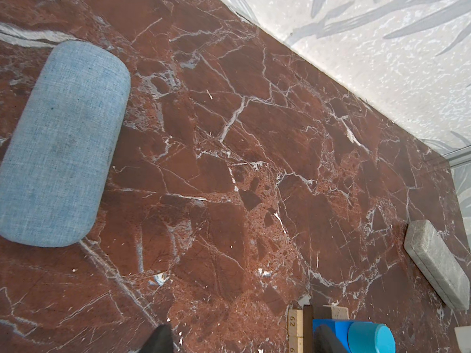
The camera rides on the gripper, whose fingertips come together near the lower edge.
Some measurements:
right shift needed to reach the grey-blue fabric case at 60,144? No.
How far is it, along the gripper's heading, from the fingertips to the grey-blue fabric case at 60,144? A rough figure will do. 5 in.
